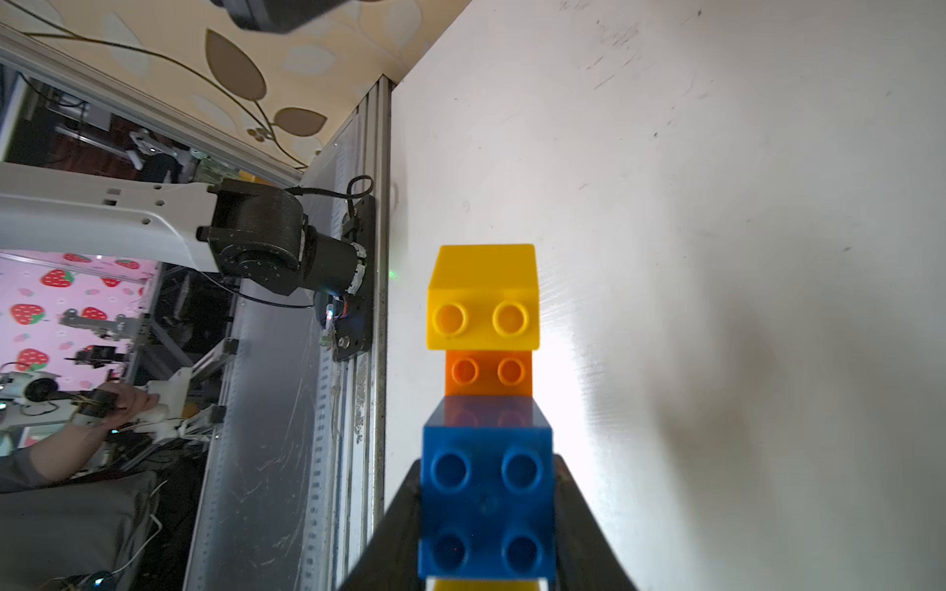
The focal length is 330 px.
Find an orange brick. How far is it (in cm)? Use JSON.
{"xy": [489, 374], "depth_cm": 10.4}
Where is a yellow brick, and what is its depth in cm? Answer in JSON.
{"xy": [485, 303], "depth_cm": 9.5}
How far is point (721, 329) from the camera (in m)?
0.161
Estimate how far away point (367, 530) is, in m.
0.293
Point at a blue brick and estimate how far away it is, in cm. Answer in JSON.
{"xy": [487, 475], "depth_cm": 7.8}
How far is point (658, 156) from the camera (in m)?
0.197
